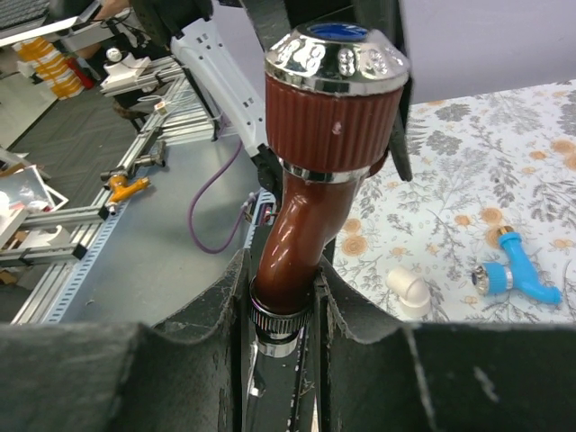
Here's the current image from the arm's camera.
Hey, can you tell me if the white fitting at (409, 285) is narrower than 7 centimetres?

Yes.

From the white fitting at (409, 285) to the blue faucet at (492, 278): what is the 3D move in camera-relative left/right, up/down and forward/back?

Right: 9.8 centimetres / up: 0.9 centimetres / back: 0.5 centimetres.

